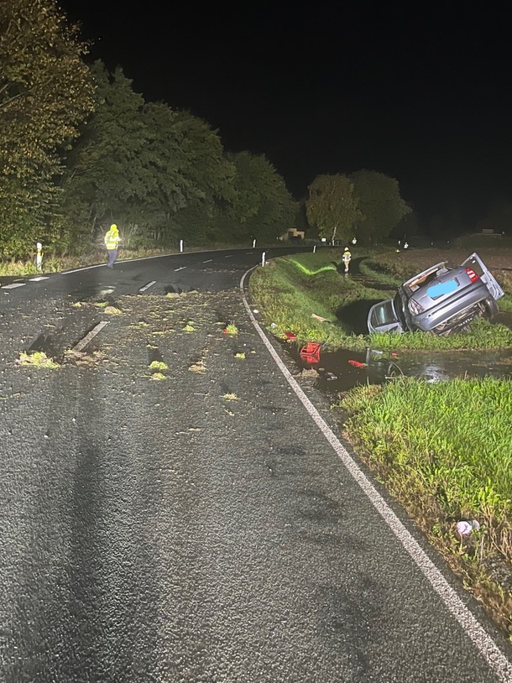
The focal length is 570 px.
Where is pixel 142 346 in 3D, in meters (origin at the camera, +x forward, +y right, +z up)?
(9.65, -1.91, -0.06)

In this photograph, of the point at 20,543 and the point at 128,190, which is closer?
the point at 20,543

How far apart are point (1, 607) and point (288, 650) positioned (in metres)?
1.49

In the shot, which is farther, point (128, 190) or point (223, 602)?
point (128, 190)

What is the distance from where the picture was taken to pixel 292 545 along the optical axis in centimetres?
390

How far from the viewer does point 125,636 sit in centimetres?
293

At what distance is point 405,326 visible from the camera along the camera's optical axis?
12019mm

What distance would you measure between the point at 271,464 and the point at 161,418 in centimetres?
156

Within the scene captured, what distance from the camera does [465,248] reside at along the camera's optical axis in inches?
2767

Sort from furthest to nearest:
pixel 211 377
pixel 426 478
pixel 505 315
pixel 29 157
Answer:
1. pixel 29 157
2. pixel 505 315
3. pixel 211 377
4. pixel 426 478

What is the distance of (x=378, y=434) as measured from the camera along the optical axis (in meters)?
5.98

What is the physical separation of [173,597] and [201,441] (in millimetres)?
2439

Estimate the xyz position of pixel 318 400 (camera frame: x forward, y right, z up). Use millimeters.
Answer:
(7433, 797, -738)

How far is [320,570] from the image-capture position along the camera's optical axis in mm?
3611

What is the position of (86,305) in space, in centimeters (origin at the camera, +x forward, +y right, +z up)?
(1330, -395, 85)

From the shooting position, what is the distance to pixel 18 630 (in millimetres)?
2921

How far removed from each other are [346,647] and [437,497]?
2.02 m

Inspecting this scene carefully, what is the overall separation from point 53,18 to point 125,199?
72.1 ft

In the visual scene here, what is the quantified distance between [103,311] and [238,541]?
31.4ft

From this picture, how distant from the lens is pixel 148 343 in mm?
9876

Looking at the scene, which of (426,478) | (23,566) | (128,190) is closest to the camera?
(23,566)

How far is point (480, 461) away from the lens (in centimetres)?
542
